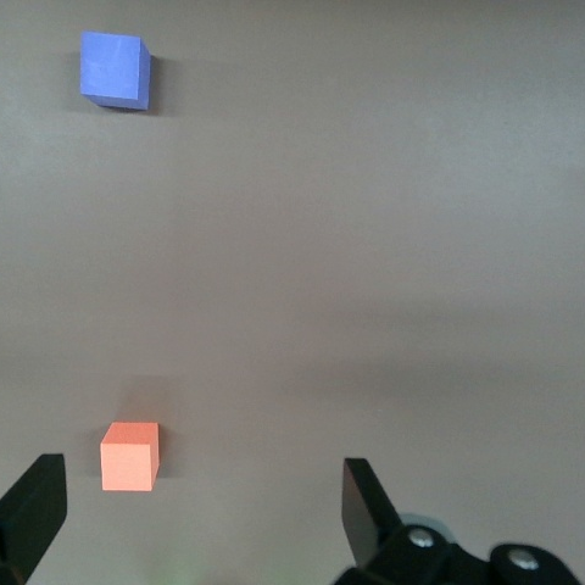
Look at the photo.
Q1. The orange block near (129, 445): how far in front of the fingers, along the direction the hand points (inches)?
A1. 15.1 in ahead.

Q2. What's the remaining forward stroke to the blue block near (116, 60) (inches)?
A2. Roughly 13.4 in.

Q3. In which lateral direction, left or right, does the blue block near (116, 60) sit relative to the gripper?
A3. Left for the blue block near (116, 60).

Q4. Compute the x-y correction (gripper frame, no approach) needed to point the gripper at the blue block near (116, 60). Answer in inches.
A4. The alignment correction needed for the blue block near (116, 60) in the tool frame is 4.3 in to the left and 10.2 in up.

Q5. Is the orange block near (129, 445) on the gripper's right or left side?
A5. Hmm, left.

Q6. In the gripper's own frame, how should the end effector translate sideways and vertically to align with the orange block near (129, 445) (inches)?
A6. It's 4.6 in to the left and 6.6 in down in the gripper's frame.

